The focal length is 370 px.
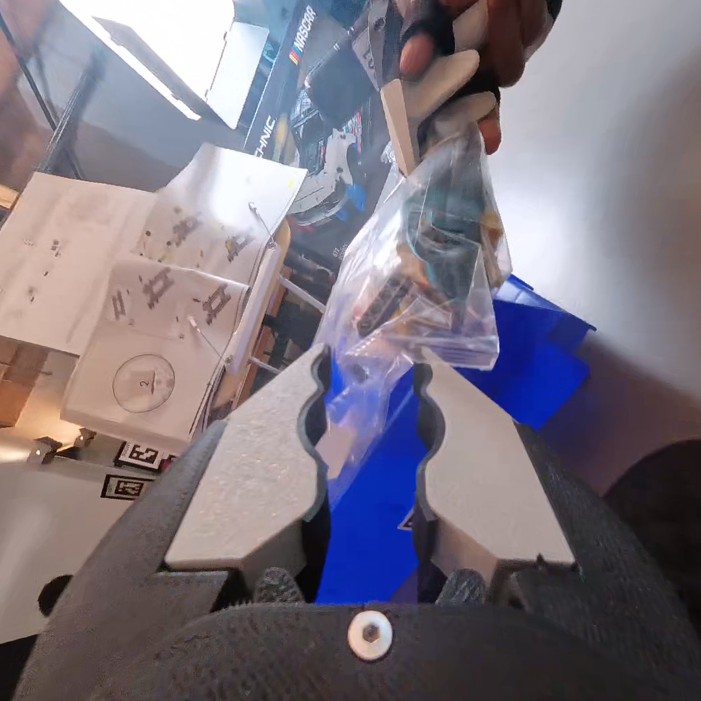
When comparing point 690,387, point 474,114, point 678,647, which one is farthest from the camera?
point 474,114

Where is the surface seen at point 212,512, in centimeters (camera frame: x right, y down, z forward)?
(-2.6, 3.2, 7.0)

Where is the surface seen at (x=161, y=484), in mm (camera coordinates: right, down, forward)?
(-39, 29, 77)

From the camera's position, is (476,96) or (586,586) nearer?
(586,586)

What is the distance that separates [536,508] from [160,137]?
558.1cm

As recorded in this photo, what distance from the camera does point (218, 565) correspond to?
61mm

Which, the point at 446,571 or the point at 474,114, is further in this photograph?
the point at 474,114

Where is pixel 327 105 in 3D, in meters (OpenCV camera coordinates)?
(-0.018, -0.207, 0.340)

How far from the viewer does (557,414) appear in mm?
213

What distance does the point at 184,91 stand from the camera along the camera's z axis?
0.65m

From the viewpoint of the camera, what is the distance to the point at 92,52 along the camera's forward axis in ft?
14.18

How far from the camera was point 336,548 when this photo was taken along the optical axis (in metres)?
0.22

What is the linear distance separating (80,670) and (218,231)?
61.1 cm

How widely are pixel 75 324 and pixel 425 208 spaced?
59.0cm

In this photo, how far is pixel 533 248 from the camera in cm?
29.3

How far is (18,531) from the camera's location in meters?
3.62

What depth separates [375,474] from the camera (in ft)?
0.65

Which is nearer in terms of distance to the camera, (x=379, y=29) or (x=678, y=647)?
(x=678, y=647)

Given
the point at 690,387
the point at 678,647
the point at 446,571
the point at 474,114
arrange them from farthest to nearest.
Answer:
the point at 474,114 > the point at 690,387 > the point at 446,571 > the point at 678,647

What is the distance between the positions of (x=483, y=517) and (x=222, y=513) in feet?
0.17

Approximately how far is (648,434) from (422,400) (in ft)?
0.46

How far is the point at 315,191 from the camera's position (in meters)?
0.74

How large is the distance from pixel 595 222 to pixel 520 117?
8.15 inches
